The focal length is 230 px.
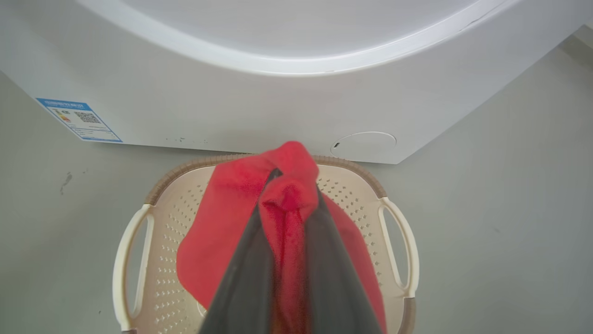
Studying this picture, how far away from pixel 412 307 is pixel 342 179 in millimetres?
172

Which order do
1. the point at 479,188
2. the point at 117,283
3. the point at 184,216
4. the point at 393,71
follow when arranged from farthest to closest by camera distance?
the point at 479,188 > the point at 184,216 > the point at 393,71 > the point at 117,283

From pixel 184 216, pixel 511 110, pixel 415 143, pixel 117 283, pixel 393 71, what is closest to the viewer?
pixel 117 283

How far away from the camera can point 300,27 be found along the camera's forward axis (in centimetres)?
22.8

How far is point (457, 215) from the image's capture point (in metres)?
0.477

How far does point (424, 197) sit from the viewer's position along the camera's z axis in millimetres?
484

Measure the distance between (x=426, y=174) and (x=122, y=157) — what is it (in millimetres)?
629

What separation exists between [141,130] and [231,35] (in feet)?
0.763

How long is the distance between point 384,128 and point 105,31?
1.184ft

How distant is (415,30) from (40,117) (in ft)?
2.102

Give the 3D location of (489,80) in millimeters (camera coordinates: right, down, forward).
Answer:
(234, -97, 262)

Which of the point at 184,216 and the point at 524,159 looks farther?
the point at 524,159

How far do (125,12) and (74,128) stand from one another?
26.2 cm

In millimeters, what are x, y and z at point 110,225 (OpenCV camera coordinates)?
(-301, 105, 364)

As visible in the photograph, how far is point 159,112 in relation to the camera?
31.9 centimetres

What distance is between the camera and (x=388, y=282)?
0.277m

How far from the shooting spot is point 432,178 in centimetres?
51.0

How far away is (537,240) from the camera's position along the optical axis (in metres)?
0.481

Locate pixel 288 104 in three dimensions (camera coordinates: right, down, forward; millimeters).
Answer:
(-8, -76, 303)

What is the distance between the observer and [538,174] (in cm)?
57.3

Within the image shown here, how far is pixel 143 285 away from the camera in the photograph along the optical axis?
8.66 inches

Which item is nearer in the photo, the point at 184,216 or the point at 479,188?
the point at 184,216
